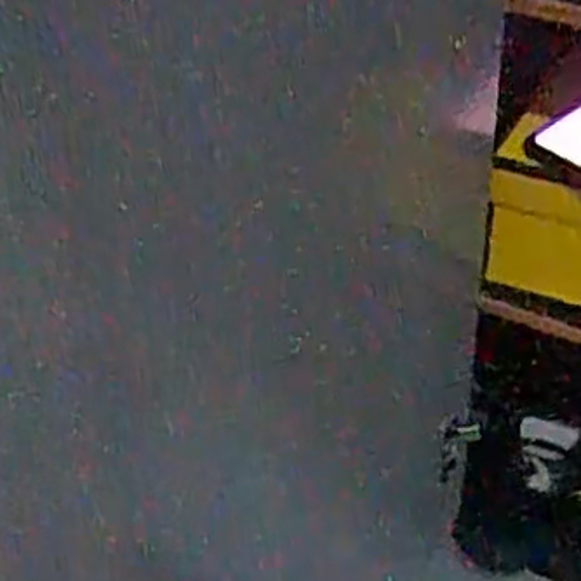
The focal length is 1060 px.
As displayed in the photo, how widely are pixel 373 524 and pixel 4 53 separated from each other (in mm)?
562

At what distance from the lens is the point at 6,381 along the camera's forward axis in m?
0.66

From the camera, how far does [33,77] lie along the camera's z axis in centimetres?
42.3

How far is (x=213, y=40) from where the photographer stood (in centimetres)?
43.4

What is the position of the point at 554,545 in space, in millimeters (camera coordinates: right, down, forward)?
(211, 204, 832)

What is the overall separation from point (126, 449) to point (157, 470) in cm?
3.5

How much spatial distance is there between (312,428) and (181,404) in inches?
4.35

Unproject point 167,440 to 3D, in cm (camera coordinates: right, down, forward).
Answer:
(-8.8, 10.8, 75.5)

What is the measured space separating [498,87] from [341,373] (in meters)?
0.26

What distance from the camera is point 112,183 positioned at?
1.856 feet

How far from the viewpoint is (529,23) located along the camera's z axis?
612mm

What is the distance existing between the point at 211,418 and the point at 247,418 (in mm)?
32

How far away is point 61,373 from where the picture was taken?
2.180 ft

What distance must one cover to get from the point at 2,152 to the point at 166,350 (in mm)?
255

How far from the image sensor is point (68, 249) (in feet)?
1.95

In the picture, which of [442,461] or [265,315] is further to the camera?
[442,461]

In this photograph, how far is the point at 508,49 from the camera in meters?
0.63

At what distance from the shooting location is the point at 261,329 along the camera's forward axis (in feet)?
2.47

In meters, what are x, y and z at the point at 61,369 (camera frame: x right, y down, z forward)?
(-0.144, 0.050, 0.663)
